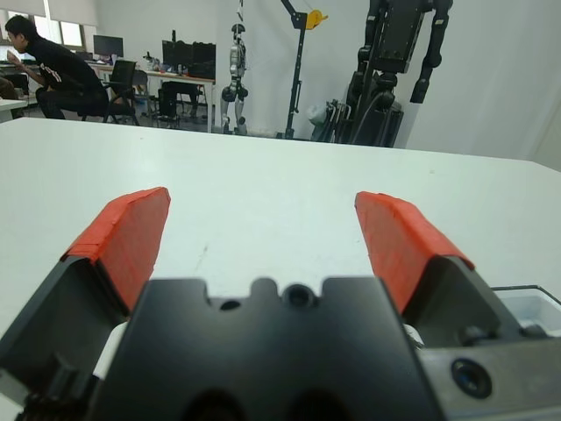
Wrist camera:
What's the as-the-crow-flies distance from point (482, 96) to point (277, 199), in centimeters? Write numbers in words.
three hundred sixty-one centimetres

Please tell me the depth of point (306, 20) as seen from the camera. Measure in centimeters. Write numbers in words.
two hundred ninety-two centimetres

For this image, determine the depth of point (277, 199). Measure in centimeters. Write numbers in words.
thirty-six centimetres

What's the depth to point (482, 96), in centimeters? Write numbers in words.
two hundred seventy-eight centimetres

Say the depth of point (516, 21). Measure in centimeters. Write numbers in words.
two hundred forty-four centimetres

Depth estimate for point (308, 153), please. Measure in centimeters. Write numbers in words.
fifty-nine centimetres

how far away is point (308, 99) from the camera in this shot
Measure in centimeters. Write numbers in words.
three hundred sixty-three centimetres

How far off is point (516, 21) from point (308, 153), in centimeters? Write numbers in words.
three hundred fifty-three centimetres

